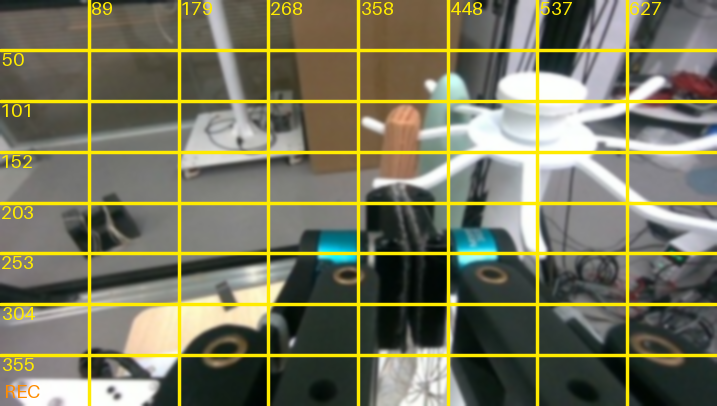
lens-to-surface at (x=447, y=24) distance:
1.60 metres
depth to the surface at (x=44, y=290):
1.35 metres
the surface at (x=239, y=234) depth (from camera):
1.59 metres
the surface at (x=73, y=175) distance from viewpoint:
2.01 metres
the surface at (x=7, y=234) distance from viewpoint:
1.66 metres
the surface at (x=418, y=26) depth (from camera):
1.58 metres
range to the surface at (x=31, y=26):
1.97 metres
